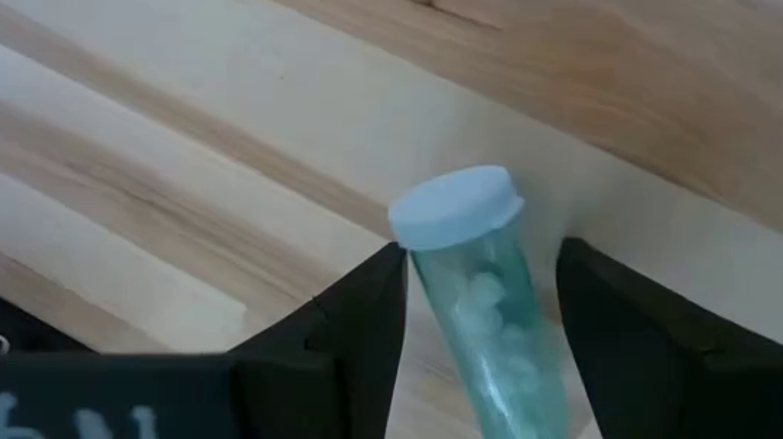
From one end to the other, the white cap is roughly 3 cm.
